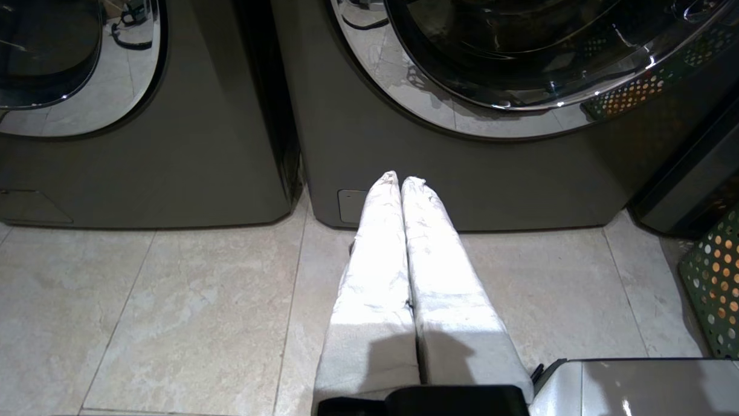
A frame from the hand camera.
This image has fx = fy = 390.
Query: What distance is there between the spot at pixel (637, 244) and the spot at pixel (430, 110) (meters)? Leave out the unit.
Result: 0.621
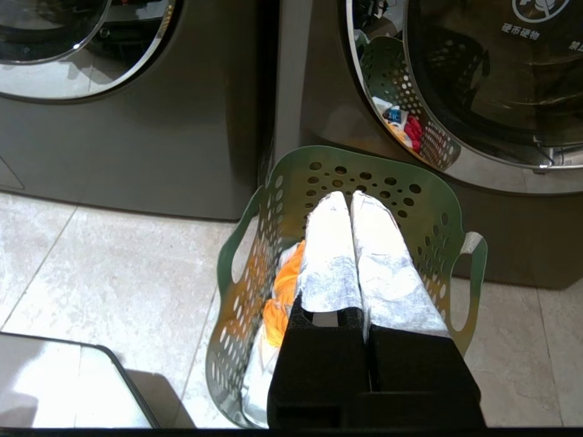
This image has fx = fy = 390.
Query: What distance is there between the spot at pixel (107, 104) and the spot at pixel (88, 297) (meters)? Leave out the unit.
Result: 0.363
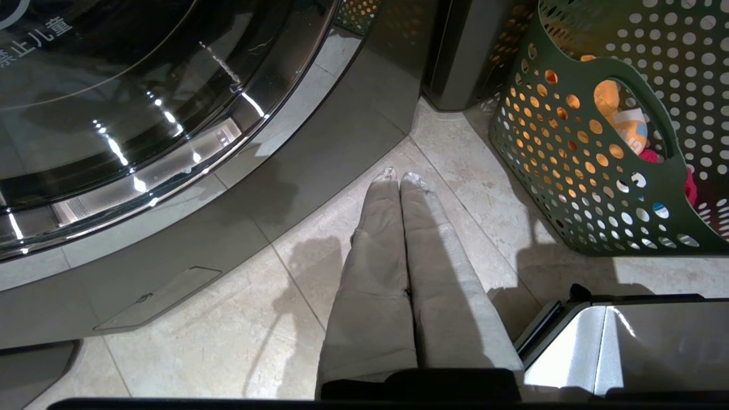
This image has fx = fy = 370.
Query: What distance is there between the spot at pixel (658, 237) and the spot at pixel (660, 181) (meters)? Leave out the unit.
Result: 0.088
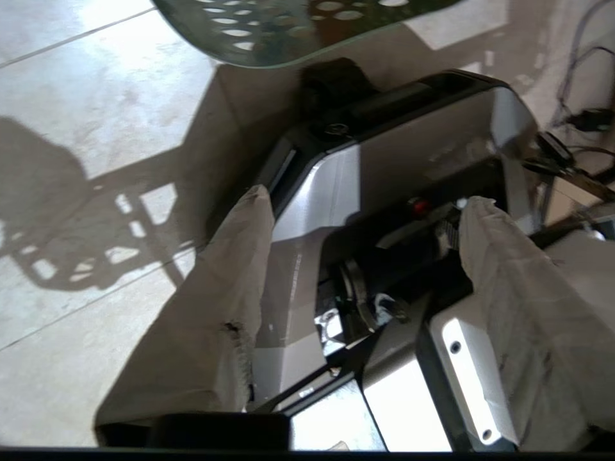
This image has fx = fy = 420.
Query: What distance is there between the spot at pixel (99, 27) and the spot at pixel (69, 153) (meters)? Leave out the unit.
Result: 0.158
